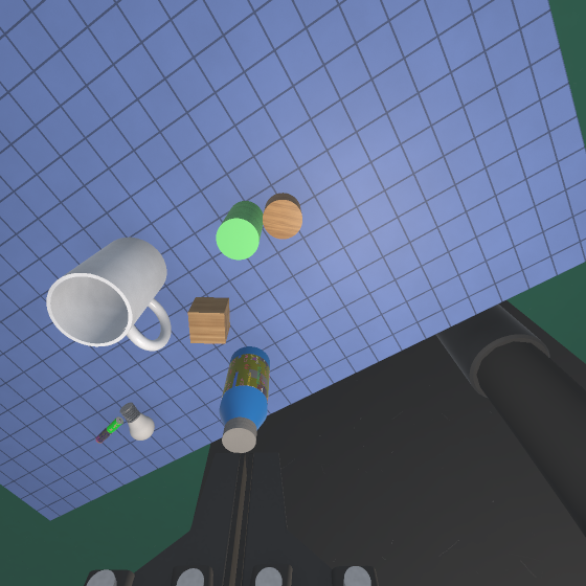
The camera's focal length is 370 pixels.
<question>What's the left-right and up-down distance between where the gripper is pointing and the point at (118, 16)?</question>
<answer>About 122 millimetres to the left and 143 millimetres up.</answer>
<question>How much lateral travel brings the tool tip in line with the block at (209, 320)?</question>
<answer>I'd say 68 millimetres to the left.</answer>
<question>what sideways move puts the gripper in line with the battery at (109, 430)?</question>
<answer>Approximately 211 millimetres to the left.</answer>
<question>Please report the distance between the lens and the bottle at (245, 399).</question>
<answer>The bottle at (245, 399) sits about 349 millimetres away.</answer>
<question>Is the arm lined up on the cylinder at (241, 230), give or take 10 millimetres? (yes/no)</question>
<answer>no</answer>
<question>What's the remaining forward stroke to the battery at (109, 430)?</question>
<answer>Around 275 millimetres to go.</answer>
